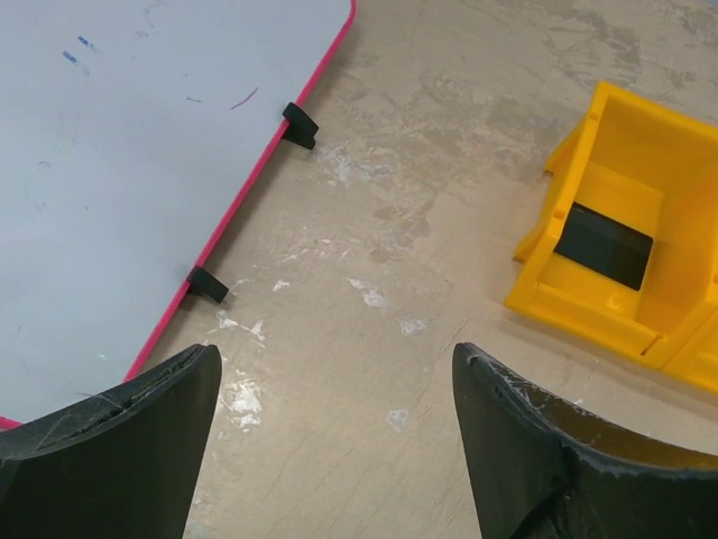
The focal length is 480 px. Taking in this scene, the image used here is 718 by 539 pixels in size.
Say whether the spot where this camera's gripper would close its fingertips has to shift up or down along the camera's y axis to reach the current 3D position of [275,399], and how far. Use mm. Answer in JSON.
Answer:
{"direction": "down", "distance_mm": 67}

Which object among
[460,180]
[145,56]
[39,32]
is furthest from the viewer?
[460,180]

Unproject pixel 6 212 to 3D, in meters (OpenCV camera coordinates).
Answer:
(-0.197, -0.032, 0.266)

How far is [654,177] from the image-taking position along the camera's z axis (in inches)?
15.84

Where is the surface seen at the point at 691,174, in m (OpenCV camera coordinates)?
(0.268, -0.076, 0.385)

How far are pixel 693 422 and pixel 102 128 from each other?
18.29 inches

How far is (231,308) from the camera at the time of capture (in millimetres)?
365

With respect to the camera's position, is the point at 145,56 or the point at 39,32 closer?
the point at 39,32

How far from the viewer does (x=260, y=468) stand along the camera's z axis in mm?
330

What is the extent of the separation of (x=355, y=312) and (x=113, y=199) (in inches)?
7.22

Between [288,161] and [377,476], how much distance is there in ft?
0.847

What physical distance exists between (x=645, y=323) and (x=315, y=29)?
349mm

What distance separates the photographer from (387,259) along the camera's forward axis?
0.387 m

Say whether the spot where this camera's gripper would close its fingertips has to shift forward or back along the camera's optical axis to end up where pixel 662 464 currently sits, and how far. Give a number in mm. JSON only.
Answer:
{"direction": "back", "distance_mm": 88}

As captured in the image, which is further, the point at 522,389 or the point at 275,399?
the point at 275,399

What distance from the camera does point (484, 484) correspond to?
112 mm

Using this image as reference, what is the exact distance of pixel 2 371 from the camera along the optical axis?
272 millimetres

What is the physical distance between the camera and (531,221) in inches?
16.04

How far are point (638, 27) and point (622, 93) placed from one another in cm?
20.0

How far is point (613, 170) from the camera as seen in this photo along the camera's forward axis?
41.0 centimetres

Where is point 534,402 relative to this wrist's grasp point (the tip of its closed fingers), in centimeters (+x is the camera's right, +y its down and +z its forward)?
(4.2, 0.0, -5.3)

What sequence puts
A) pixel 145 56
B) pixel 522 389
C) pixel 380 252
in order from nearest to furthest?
pixel 522 389 → pixel 145 56 → pixel 380 252

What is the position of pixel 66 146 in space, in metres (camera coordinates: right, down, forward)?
(-0.173, -0.073, 0.284)

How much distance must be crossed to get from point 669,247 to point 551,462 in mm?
371

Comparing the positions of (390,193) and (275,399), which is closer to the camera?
(275,399)

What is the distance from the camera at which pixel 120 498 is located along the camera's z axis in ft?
0.279

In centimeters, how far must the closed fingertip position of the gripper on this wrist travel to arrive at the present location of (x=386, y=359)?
21.8
